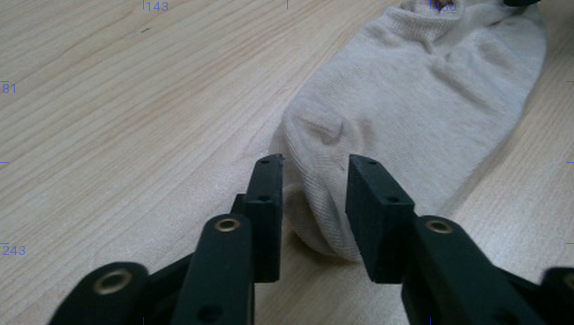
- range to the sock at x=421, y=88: 14.8 cm.
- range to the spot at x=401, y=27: 17.0 cm.
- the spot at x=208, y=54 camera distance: 16.8 cm.
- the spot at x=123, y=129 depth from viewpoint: 14.5 cm.
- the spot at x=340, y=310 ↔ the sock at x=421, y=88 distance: 11.1 cm.
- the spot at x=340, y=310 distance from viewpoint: 11.0 cm.
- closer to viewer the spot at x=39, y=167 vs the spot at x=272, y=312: The spot at x=272, y=312.
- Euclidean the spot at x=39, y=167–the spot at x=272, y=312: 12.5 cm.
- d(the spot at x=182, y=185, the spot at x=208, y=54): 8.1 cm.
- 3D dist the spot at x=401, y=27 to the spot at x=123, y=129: 16.2 cm.
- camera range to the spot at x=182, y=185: 13.2 cm.
